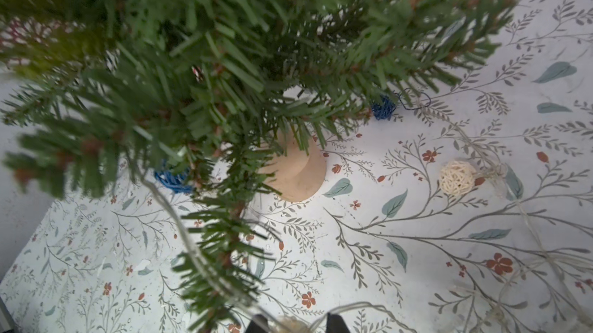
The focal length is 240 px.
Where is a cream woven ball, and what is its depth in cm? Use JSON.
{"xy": [457, 174], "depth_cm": 22.4}
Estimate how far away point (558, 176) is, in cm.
19.8
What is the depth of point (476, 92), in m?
0.254
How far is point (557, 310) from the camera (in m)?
0.170
